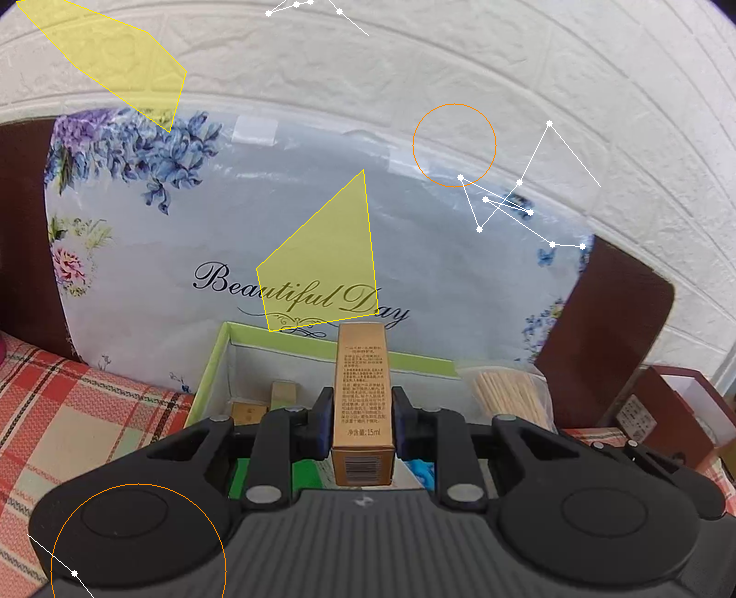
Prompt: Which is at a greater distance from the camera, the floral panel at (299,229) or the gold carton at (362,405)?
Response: floral panel

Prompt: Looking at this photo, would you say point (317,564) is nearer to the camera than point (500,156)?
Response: yes

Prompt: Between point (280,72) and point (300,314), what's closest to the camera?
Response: point (280,72)

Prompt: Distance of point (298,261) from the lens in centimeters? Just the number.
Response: 24.2

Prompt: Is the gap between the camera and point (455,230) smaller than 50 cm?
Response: yes

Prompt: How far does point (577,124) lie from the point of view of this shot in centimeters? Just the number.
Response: 21.7

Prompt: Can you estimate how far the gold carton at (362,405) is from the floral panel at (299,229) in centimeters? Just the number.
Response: 15.1

